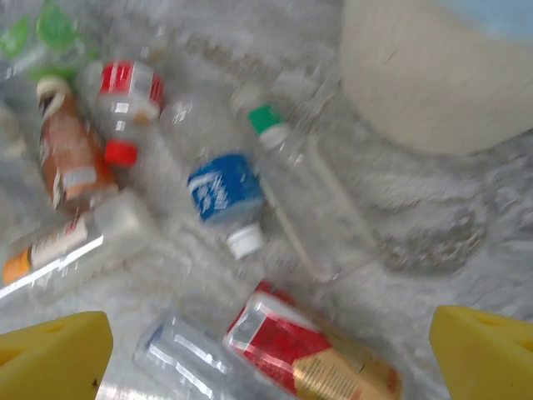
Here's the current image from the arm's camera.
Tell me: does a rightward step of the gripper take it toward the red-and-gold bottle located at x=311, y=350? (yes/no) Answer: Yes
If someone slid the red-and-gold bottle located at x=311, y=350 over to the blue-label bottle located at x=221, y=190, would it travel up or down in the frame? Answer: up
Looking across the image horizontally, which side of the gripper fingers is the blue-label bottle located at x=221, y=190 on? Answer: left
